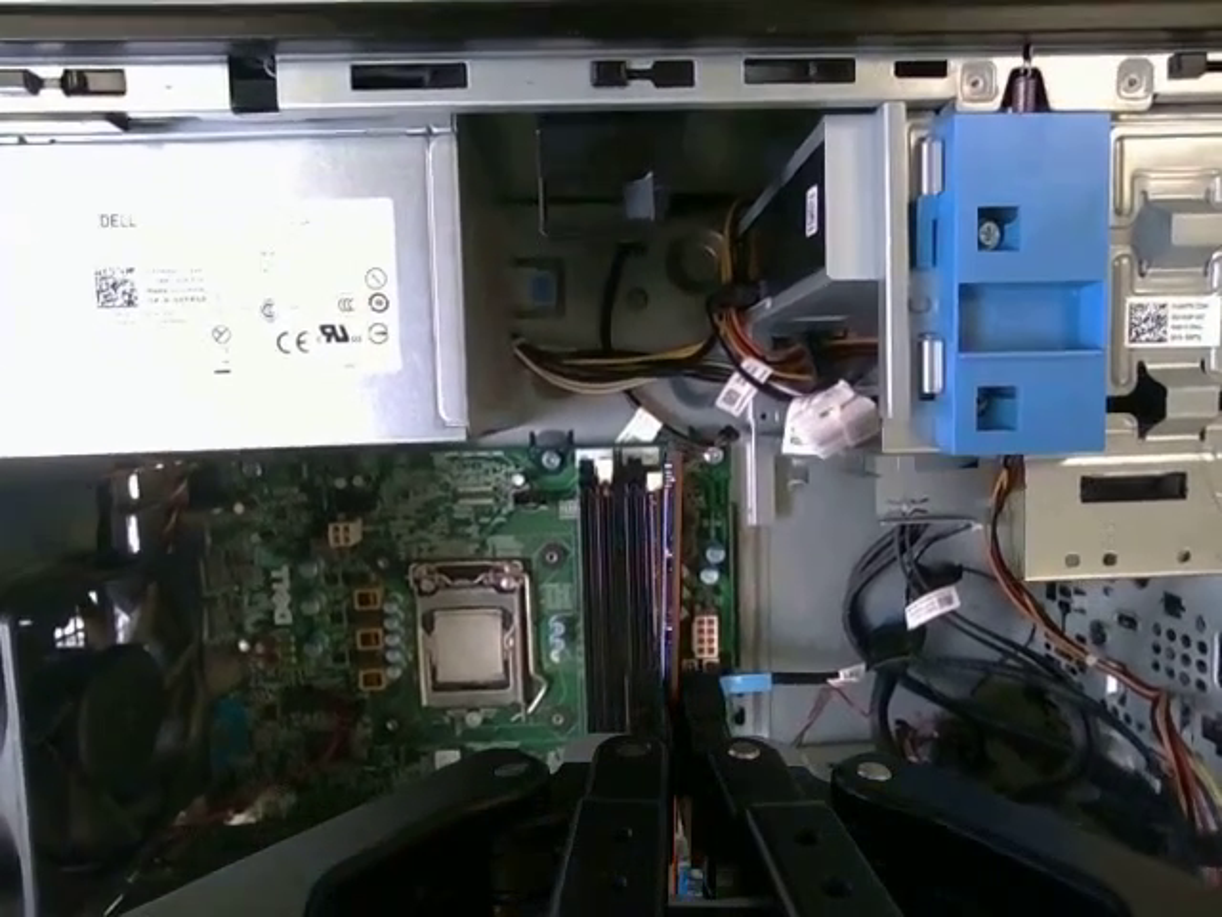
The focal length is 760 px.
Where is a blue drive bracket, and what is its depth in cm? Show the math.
Pixel: (1012, 304)
Edge pixels: (1009, 454), (1013, 115)
Span in the image = sqrt((1013 - 1009)**2 + (454 - 115)**2) = 339 px
Real span ~ 8.1 cm
Depth = focal length * real span / span in the image = 760 * 8.1 / 339 = 18.2 cm
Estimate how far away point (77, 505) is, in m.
0.251
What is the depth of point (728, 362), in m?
0.332
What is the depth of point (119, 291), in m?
0.186
